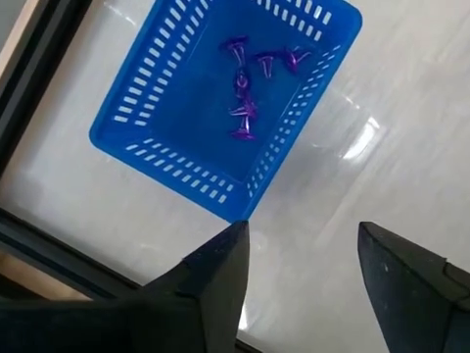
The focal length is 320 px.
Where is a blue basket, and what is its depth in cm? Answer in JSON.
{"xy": [163, 126], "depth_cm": 24.4}
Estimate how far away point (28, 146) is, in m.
0.25
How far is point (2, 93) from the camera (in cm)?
23.4
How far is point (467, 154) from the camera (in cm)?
25.8
